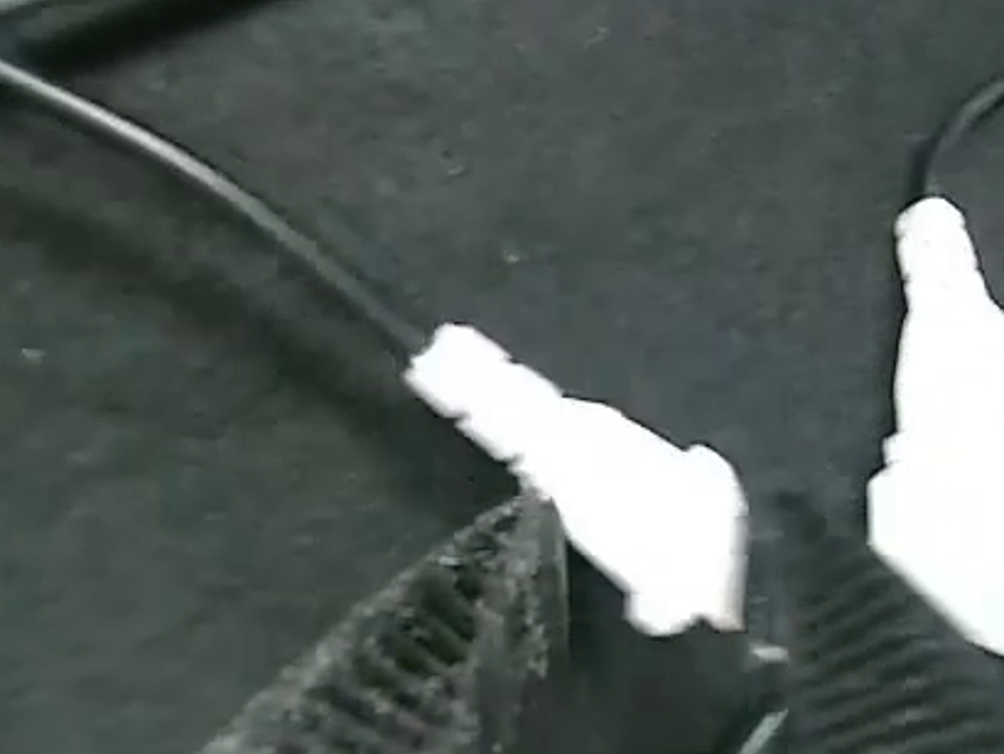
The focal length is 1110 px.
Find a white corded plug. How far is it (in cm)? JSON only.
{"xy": [651, 509], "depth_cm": 12.0}
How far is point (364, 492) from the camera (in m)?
0.122
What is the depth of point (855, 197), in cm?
16.0
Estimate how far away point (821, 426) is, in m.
0.150
